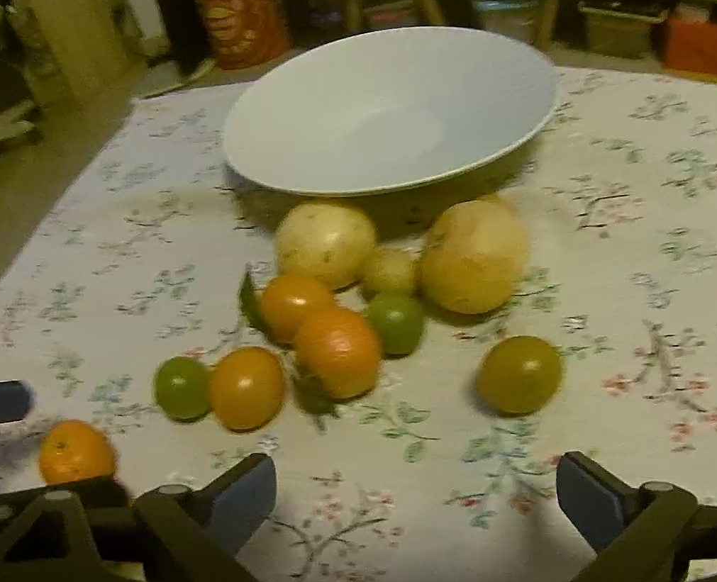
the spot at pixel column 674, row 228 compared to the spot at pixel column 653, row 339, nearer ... The spot at pixel column 653, row 339.
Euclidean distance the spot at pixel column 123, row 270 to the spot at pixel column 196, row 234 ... 0.06 meters.
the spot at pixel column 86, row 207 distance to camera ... 0.41 meters.
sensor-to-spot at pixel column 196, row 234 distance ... 0.34 meters.
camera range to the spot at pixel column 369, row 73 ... 0.38 meters.
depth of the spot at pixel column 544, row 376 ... 0.18 meters.
